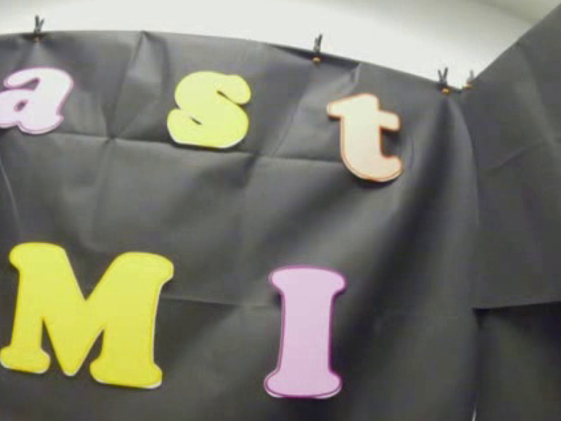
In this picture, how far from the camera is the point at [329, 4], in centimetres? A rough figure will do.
From the viewpoint of this photo, the point at [329, 4] is 133 cm away.
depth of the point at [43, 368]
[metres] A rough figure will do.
From where the picture was taken, the point at [43, 368] is about 0.74 m away.
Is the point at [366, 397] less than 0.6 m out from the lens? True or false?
False.
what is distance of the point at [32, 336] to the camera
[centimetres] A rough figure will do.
Along the camera's viewing axis, the point at [32, 336] is 76 cm out.
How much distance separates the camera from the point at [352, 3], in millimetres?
The estimated depth of the point at [352, 3] from the camera is 1360 mm.
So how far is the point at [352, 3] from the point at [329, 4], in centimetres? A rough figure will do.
Between the point at [352, 3] and the point at [329, 4], the distance is 10 cm.
